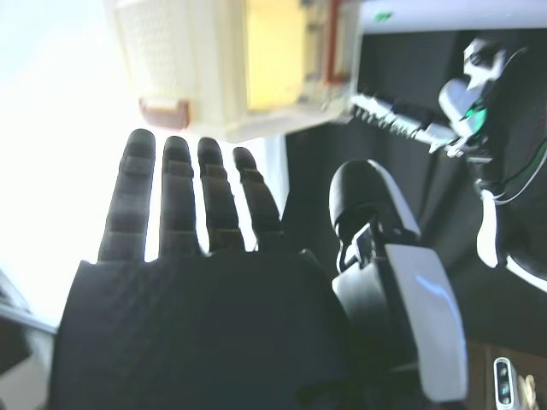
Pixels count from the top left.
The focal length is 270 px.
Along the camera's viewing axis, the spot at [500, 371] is 34.1 centimeters out.
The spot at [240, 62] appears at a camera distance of 21.3 centimeters.
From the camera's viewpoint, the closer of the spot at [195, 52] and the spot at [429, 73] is the spot at [195, 52].
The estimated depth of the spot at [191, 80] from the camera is 22.4 centimeters.
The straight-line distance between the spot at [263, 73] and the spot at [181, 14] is 7.7 centimeters.
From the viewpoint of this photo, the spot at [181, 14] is 20.3 centimeters away.
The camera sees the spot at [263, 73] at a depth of 21.6 centimeters.
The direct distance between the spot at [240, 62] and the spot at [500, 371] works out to 47.9 centimeters.
